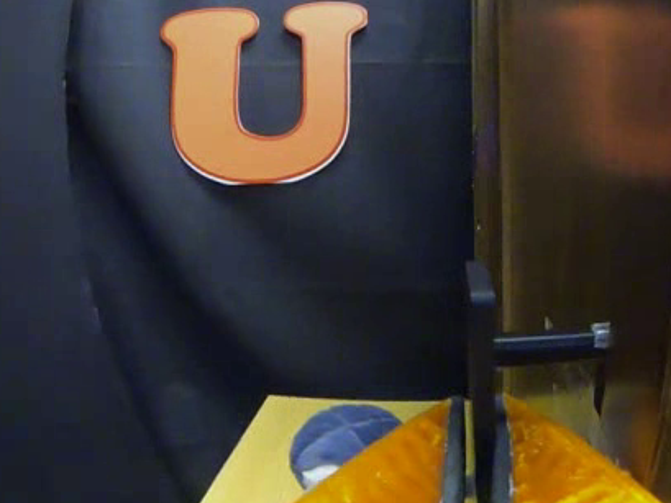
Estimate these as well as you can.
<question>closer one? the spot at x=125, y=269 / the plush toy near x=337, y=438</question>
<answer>the plush toy near x=337, y=438</answer>
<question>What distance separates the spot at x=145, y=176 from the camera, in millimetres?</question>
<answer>roughly 755 mm</answer>
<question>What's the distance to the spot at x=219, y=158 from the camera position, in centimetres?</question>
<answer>roughly 74.2 cm</answer>
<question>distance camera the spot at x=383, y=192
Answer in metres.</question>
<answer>roughly 0.738 m</answer>
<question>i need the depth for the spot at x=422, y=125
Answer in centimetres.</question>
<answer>roughly 70.9 cm</answer>
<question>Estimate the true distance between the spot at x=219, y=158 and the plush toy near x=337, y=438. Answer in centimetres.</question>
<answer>roughly 51.6 cm</answer>
